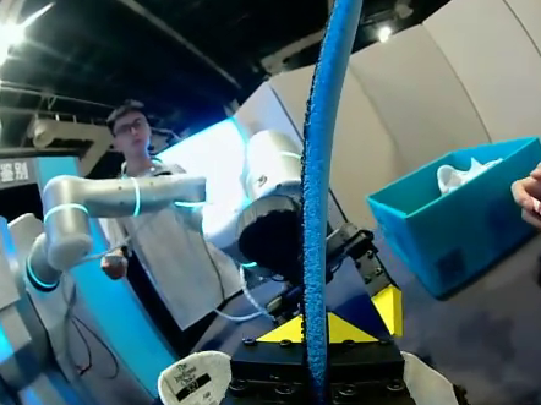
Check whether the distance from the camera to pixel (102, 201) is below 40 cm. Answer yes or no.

No

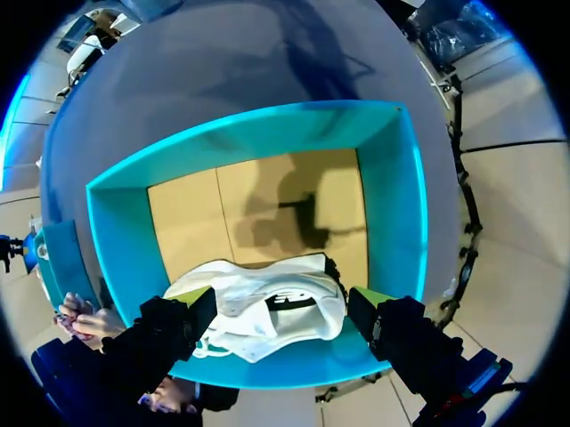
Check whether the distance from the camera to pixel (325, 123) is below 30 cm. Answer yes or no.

Yes

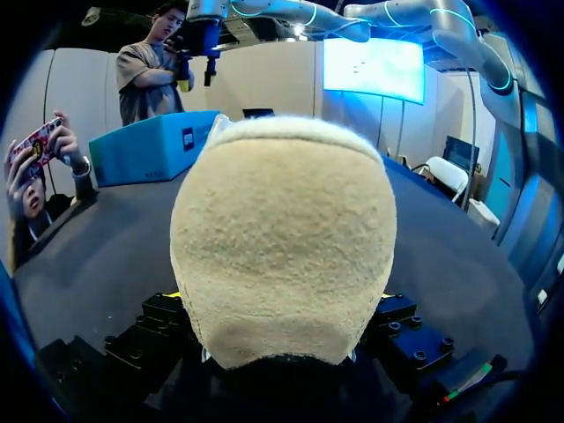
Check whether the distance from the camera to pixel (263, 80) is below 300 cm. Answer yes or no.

Yes

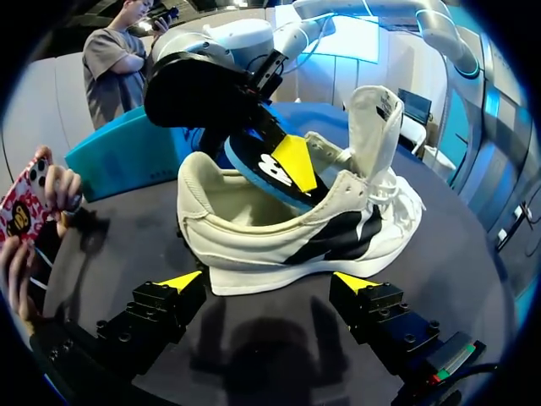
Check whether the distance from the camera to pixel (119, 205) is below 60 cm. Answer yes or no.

Yes

